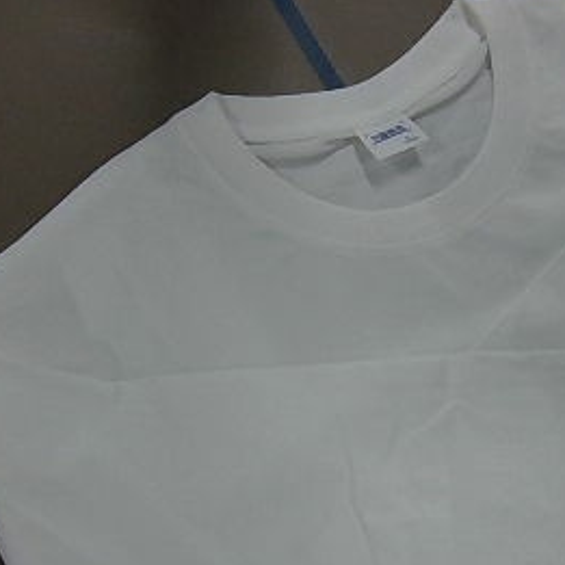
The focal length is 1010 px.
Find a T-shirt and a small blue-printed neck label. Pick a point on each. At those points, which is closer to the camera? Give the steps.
T-shirt: pixel (392, 496), depth ≈ 44.8 cm
Small blue-printed neck label: pixel (399, 135), depth ≈ 51.3 cm
Compare the depths: 44.8 < 51.3
Answer: T-shirt
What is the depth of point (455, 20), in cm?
54.8
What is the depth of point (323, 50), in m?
0.529
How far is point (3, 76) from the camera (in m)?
0.494
